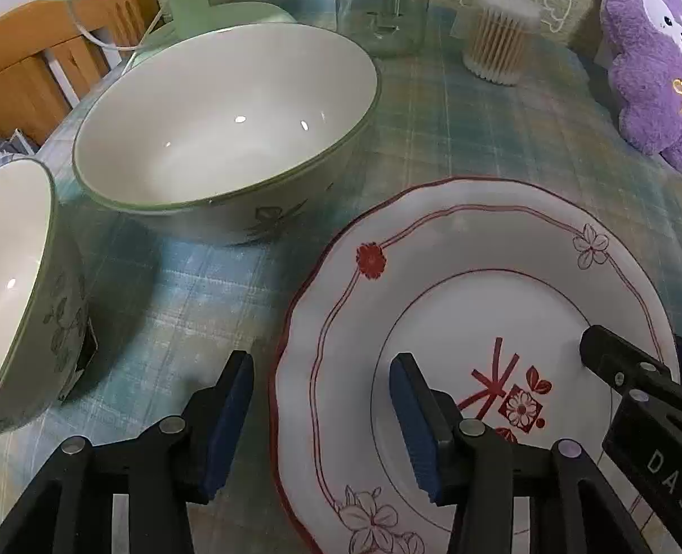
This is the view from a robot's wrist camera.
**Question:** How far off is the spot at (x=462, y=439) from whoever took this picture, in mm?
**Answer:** Around 71 mm

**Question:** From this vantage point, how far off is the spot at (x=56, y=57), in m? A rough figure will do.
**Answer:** Around 0.34 m

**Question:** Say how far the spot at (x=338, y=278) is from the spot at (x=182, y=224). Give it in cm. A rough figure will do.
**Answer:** Around 5 cm

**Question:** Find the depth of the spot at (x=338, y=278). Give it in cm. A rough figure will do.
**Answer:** Around 12 cm

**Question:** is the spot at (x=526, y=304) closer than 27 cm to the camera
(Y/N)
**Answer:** Y

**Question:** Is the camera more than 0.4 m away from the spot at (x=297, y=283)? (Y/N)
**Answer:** N

